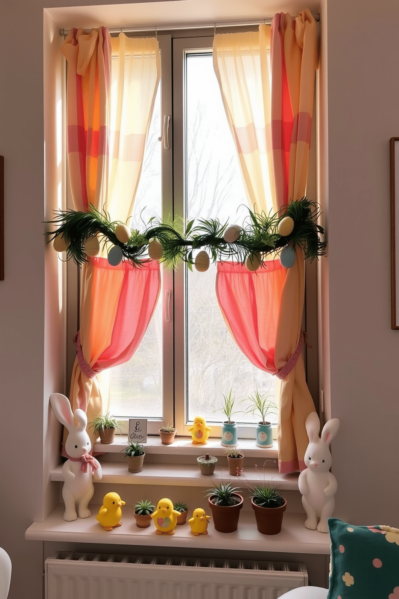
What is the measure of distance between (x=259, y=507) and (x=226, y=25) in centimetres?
203

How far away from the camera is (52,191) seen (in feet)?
6.91

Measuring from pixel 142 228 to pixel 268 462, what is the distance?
1185mm

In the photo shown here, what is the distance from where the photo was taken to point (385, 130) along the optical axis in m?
1.86

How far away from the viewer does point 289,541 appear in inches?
70.6

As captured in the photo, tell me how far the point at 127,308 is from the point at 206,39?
4.19 ft

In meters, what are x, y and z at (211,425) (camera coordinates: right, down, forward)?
(0.05, 0.57, 2.22)

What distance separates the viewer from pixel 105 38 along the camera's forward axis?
2143mm

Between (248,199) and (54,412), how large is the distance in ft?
4.04

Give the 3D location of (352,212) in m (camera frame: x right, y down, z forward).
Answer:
(0.58, -0.33, 1.87)

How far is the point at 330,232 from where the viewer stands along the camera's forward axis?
1.88 meters

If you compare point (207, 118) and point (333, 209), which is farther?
point (207, 118)

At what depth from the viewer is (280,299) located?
2.05m

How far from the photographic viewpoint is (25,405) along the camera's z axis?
2.00 meters

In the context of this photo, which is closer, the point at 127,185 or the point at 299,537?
the point at 299,537

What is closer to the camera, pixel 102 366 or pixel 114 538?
pixel 114 538

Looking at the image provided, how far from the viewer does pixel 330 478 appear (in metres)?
1.82

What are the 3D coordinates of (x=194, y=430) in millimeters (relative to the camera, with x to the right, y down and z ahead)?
(-24, 571, 2141)

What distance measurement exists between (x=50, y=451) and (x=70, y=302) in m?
0.67

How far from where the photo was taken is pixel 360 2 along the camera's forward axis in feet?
6.15

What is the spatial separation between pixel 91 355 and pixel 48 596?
0.95 m
